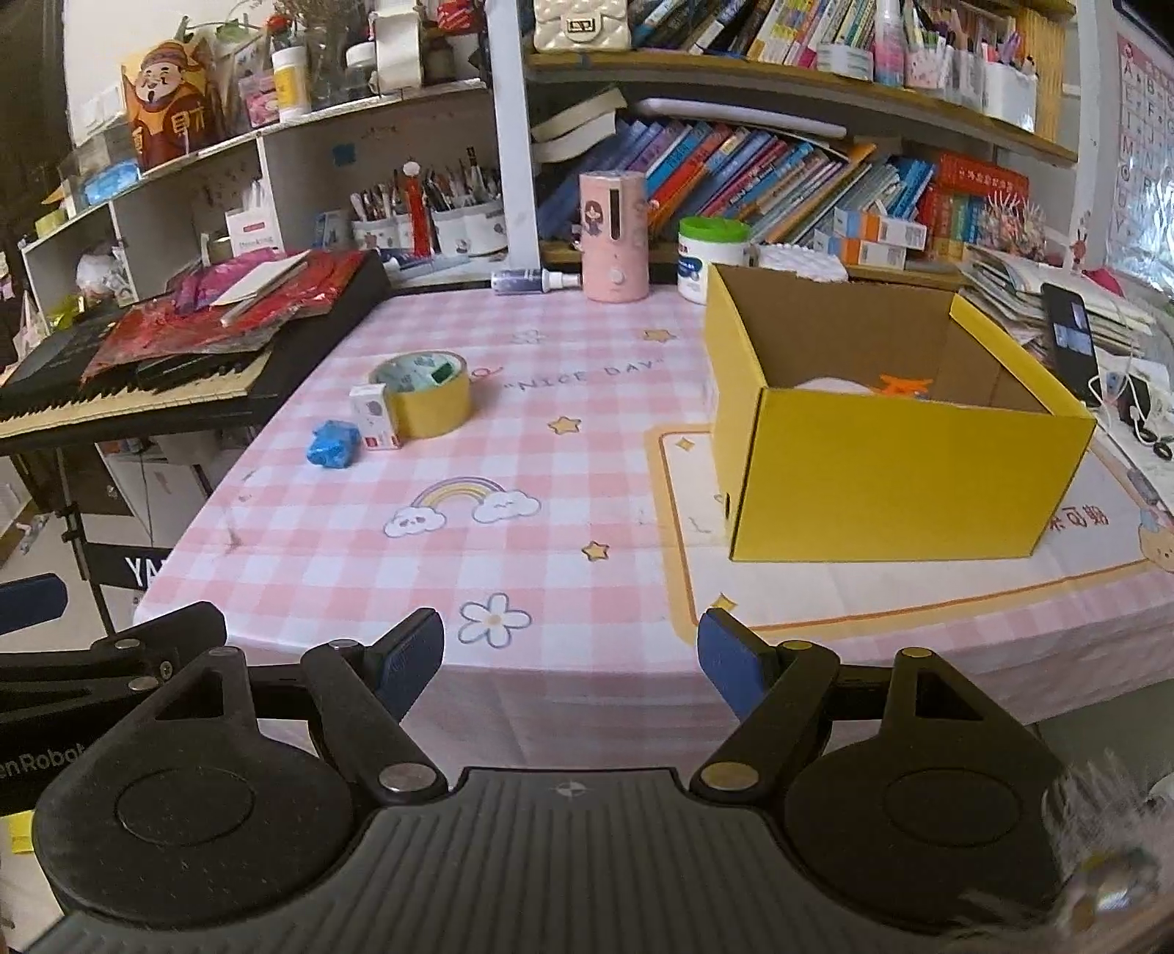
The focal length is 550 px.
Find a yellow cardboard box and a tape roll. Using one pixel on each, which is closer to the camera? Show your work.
Yellow cardboard box: at (960, 472), depth ≈ 25.3 cm
Tape roll: at (430, 402), depth ≈ 42.5 cm
Comparison: 25.3 < 42.5
Closer to the camera: yellow cardboard box
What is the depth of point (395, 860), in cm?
4.2
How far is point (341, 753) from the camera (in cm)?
6.0
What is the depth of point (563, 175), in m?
0.708
